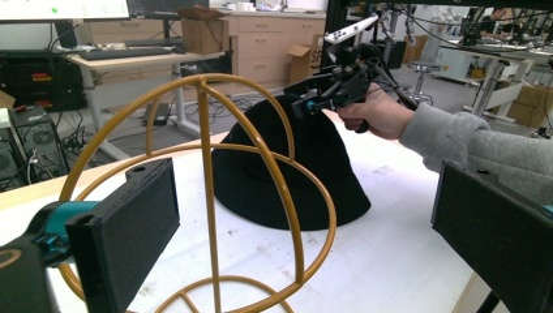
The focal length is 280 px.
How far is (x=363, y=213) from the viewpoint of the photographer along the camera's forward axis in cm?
45.0

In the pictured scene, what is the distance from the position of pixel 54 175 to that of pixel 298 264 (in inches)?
73.85

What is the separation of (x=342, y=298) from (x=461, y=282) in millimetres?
159

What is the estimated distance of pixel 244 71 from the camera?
2989 millimetres

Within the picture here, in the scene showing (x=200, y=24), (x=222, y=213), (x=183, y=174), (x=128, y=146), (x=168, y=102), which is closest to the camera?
(x=222, y=213)

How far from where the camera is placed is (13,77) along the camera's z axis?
6.746ft

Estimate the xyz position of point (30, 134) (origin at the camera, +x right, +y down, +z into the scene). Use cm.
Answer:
(-124.3, -10.6, 142.3)

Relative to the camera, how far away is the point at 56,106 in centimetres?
223.1

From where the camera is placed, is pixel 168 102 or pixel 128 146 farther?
pixel 168 102

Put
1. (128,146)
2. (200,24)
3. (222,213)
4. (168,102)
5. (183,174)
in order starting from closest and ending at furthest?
(222,213), (183,174), (200,24), (128,146), (168,102)

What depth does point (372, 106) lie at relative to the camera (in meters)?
0.414

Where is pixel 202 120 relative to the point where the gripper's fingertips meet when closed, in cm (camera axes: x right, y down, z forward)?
(-5.1, -2.6, 4.4)

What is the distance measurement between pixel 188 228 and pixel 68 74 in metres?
2.412

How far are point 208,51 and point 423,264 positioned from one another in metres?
1.627

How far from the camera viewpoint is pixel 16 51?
2.068m

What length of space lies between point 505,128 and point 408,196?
2856 mm

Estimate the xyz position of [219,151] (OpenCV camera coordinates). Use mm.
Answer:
(-103, -7, 525)

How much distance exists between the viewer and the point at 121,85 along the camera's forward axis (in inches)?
70.12

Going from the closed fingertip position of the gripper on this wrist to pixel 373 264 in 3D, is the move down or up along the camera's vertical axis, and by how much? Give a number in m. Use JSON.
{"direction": "down", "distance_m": 0.135}

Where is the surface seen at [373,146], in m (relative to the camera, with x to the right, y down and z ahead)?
(0.247, -0.023, 0.708)

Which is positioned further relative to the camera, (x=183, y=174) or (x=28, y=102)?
(x=28, y=102)

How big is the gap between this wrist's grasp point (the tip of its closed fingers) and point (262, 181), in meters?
0.358

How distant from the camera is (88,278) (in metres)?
0.058

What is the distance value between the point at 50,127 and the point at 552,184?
1888 mm

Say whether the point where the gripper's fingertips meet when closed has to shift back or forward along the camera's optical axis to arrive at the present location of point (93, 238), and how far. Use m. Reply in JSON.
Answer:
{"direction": "back", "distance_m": 0.057}

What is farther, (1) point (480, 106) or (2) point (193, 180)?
(1) point (480, 106)

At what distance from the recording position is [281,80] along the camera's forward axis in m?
3.328
